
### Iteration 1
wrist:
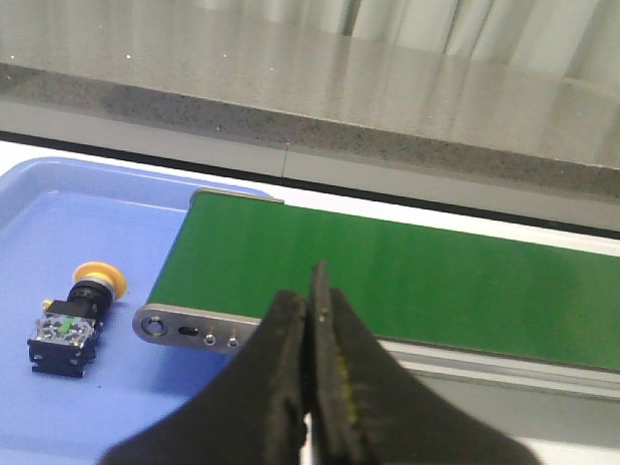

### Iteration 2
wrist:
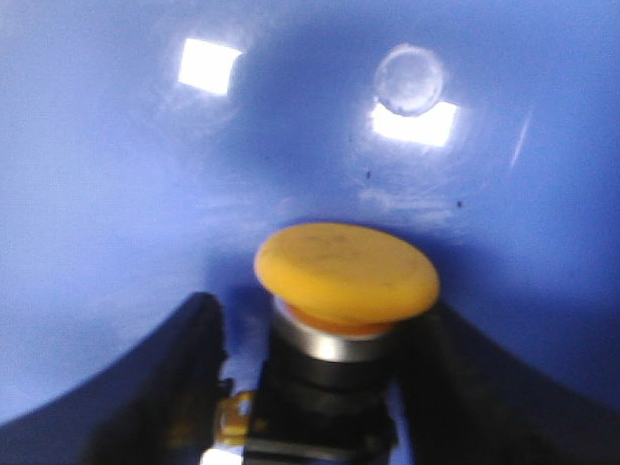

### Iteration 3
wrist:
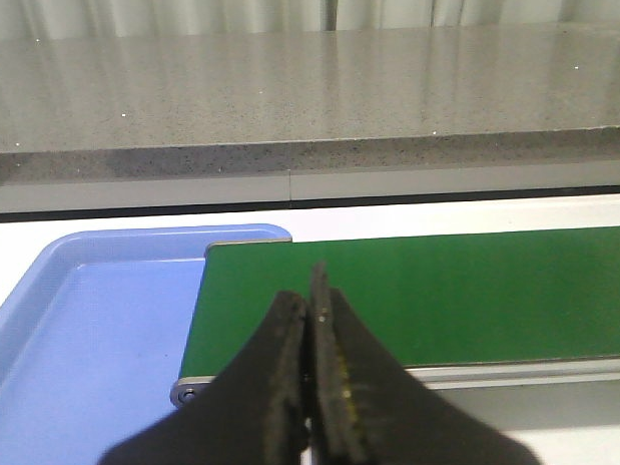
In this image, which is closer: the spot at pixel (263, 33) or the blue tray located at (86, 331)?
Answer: The blue tray located at (86, 331).
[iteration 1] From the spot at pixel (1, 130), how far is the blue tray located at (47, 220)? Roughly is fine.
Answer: 0.20 m.
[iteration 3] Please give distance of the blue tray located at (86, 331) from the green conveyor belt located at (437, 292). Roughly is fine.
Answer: 0.31 m.
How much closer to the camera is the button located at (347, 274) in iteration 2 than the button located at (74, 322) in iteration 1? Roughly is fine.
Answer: 0.22 m.
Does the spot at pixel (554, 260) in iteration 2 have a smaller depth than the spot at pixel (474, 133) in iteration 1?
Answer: Yes.
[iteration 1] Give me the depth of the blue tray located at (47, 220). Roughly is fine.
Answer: 0.46 m.
